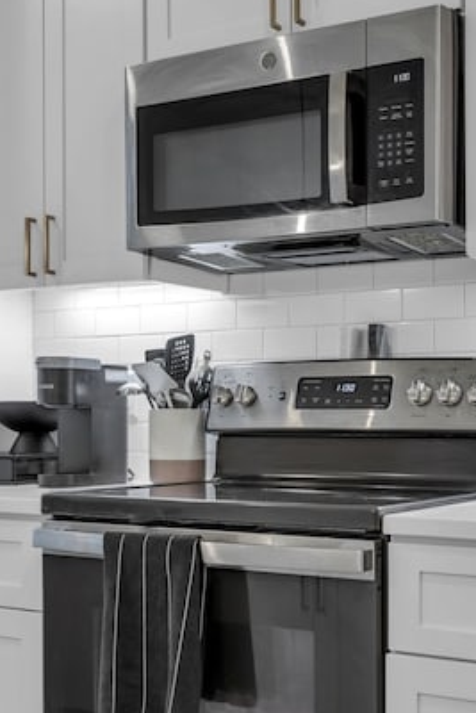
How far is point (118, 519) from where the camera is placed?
2.52m

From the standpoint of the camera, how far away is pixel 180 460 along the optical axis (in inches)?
121

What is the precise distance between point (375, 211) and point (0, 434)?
4.95 ft

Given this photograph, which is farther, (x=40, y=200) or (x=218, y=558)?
(x=40, y=200)

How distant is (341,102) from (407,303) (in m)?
0.56

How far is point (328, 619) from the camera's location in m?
2.20

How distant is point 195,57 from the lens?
2.83 meters

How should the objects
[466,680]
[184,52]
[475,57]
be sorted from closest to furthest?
[466,680]
[475,57]
[184,52]

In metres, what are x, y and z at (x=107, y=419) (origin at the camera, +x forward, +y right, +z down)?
(3.31, -0.35, 0.17)

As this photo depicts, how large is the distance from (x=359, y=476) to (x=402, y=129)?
0.80m

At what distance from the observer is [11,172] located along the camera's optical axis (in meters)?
3.28

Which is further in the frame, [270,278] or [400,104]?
[270,278]

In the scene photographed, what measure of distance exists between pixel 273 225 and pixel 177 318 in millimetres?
710

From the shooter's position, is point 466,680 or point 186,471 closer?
point 466,680

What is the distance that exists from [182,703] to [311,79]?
1312 millimetres

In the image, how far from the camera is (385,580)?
216 centimetres

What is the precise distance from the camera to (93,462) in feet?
10.6

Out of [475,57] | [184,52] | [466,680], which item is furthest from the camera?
[184,52]

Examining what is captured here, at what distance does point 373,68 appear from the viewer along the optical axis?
8.37 ft

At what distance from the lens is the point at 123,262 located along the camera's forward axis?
9.96ft

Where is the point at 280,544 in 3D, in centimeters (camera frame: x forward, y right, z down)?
(224, 8, 35)

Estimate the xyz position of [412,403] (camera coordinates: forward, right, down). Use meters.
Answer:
(2.75, 0.40, 0.11)

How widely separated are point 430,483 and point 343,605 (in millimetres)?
598
